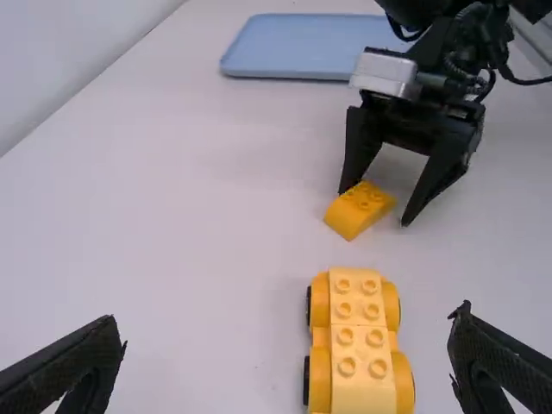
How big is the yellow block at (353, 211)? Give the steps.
True span ≈ 5.3 cm
Endpoints: (332, 228), (381, 191)
Apparent span = √((381 - 332)² + (228 - 191)²) = 61 px
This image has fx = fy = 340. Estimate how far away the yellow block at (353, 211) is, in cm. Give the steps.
Depth = focal length · true span / apparent span = 340 · 5.3 / 61 = 29.5 cm
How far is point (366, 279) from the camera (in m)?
0.209
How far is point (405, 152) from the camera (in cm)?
36.6
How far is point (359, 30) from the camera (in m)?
0.627
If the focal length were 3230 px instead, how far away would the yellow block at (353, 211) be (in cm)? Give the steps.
Depth = focal length · true span / apparent span = 3230 · 5.3 / 61 = 280.6 cm
